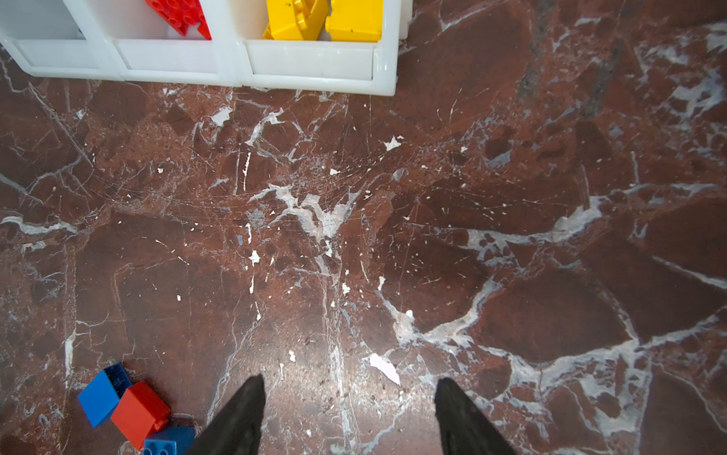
I want to know how far the studs-up blue brick located at x=164, y=449 is from the camera.
The camera is separated from the studs-up blue brick located at x=164, y=449 by 0.204 m.
Distance of the red brick located at x=139, y=412 from the lens?
Along the camera's viewing axis, the red brick located at x=139, y=412 is 0.218 m out.
How do the spot at x=129, y=266 and the spot at x=401, y=359 compare, which is closer to the camera?
Between the spot at x=401, y=359 and the spot at x=129, y=266, the nearer to the camera turns out to be the spot at x=401, y=359.
For the spot at x=584, y=126 and the spot at x=224, y=210, whose distance to the camera is larger?
Depth comparison of the spot at x=584, y=126 and the spot at x=224, y=210: the farther is the spot at x=224, y=210.
Of the two, the spot at x=493, y=436 and the spot at x=389, y=147, which is closest to the camera?
Checking the spot at x=493, y=436 against the spot at x=389, y=147, the one with less depth is the spot at x=493, y=436.
Compute the depth of the spot at x=370, y=341 in camera coordinates.
The z-distance from the camera to the spot at x=370, y=341 is 0.207 m.
Distance, the spot at x=224, y=210 to the red brick located at x=139, y=412?
From the spot at x=224, y=210 to the red brick located at x=139, y=412 it is 0.175 m.
